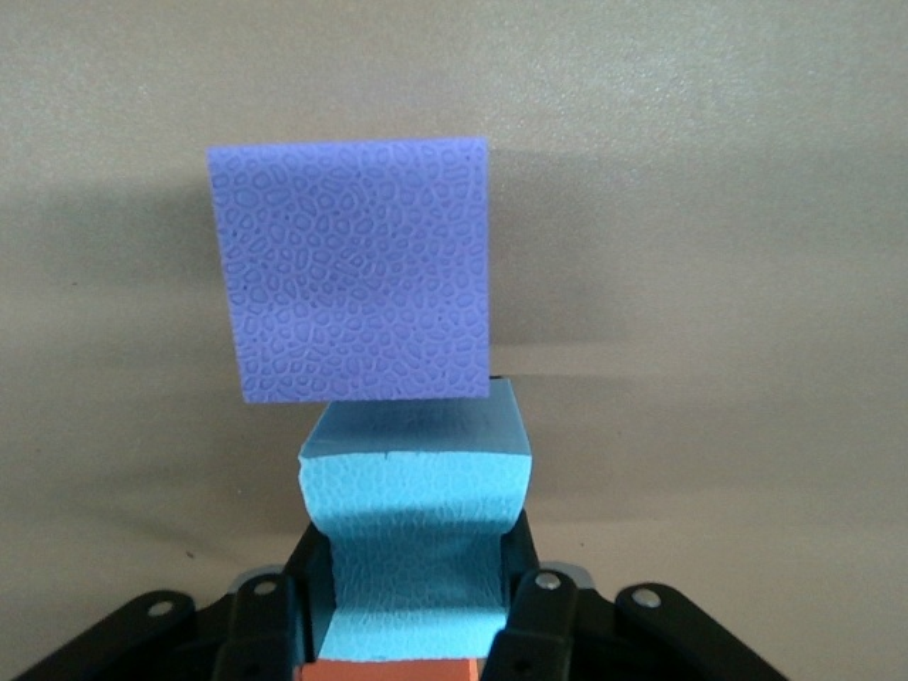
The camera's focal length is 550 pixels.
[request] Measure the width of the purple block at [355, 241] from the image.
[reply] About 2.3 inches across.
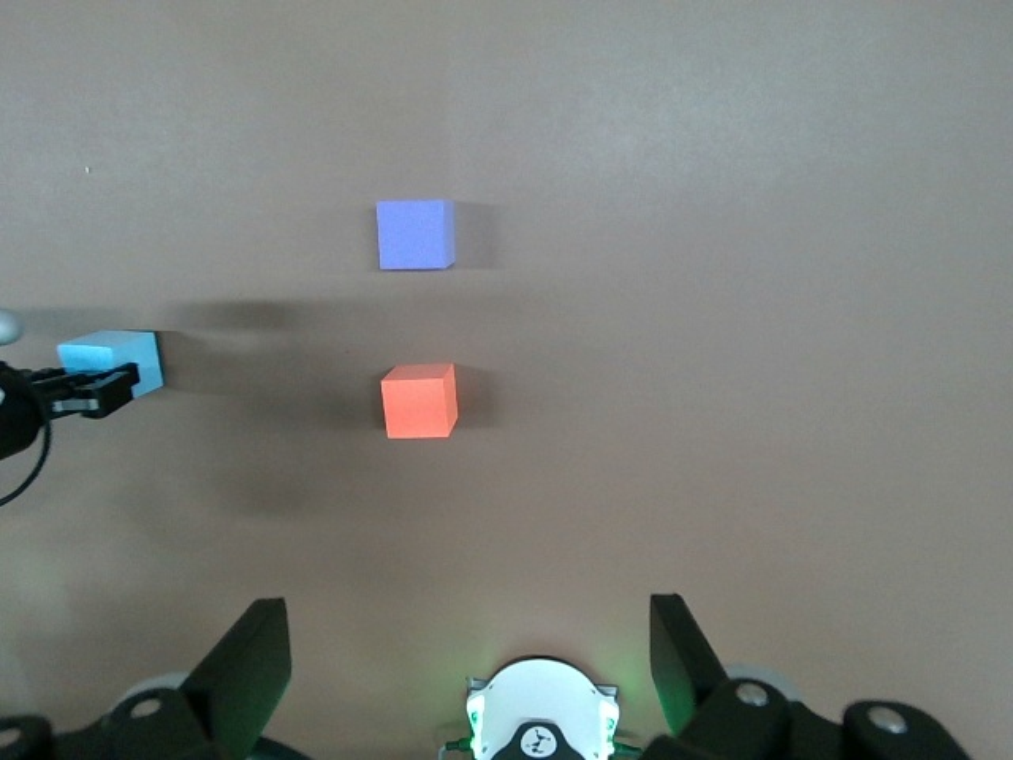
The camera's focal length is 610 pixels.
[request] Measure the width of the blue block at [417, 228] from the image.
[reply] About 2.6 inches across.
